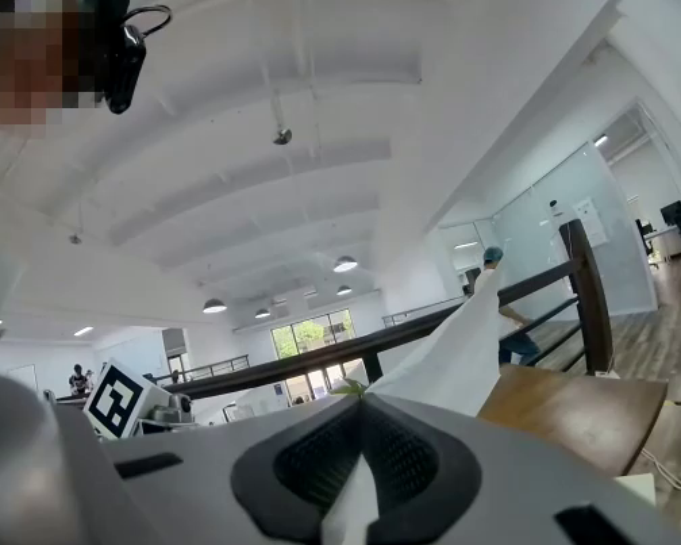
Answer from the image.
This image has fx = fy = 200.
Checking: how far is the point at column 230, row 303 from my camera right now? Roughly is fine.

20ft

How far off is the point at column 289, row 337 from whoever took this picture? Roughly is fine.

20ft

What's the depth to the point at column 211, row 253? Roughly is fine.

14ft

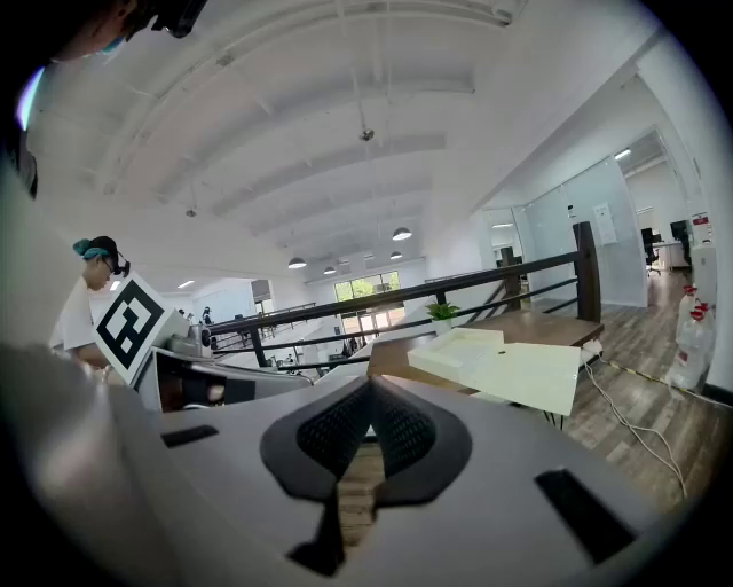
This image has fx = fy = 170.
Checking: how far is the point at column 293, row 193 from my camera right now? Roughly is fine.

11ft

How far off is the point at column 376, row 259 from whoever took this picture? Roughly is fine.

20ft

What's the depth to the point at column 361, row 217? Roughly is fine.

16ft

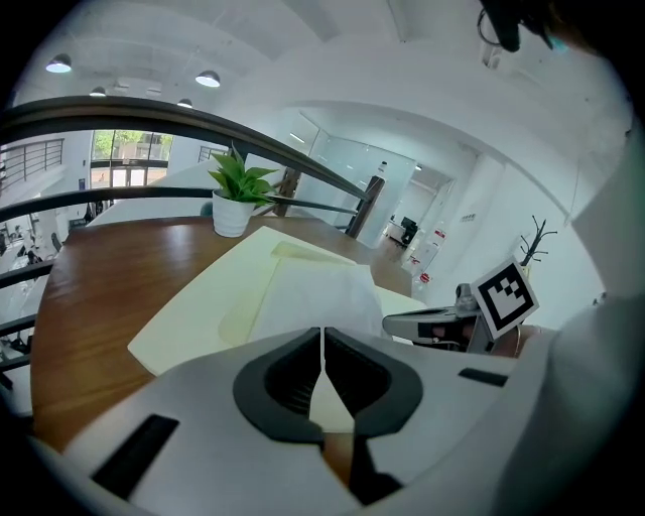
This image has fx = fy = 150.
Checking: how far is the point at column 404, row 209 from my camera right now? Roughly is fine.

13ft

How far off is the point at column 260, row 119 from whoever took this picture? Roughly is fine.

8ft

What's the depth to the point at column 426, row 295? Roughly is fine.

6ft

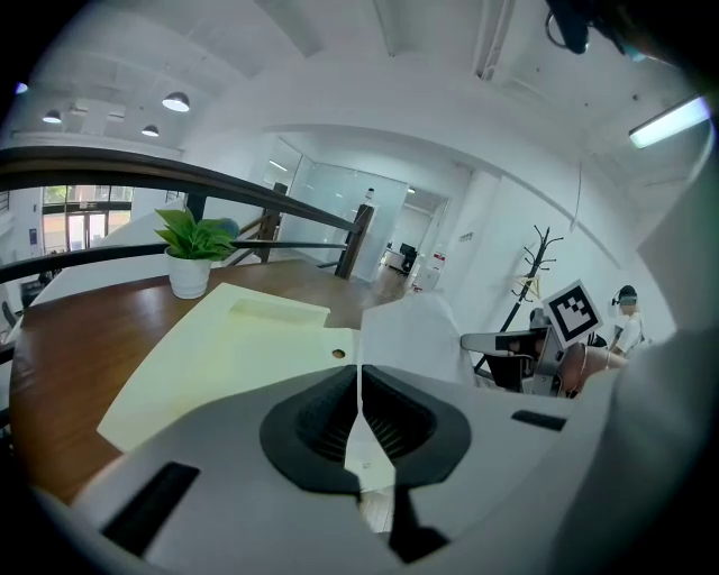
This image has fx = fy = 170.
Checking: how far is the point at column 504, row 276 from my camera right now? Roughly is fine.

5ft

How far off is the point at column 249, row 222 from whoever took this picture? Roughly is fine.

7ft

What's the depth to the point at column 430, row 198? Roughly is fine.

12ft

